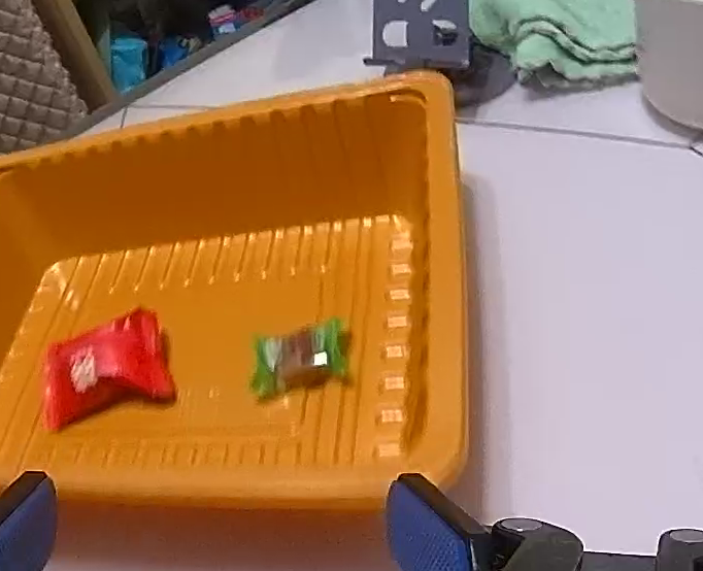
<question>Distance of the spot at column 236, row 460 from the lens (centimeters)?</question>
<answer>31.3 centimeters.</answer>
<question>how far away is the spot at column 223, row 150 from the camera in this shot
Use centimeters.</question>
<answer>38.5 centimeters.</answer>
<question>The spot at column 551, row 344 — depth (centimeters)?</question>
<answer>32.3 centimeters.</answer>
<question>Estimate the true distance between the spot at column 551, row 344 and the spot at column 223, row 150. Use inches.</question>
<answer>7.4 inches.</answer>
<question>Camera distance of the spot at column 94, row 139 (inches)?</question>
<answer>15.6 inches.</answer>
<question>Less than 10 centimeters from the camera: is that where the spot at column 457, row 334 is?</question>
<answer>No.</answer>
